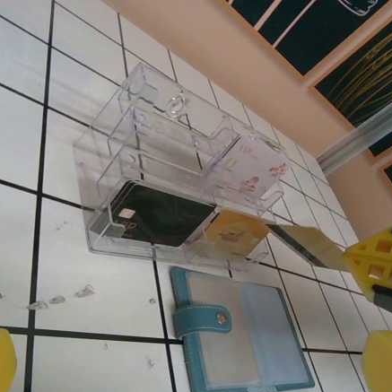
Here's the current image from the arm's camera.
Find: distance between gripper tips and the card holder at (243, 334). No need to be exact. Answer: Approximately 23 cm.
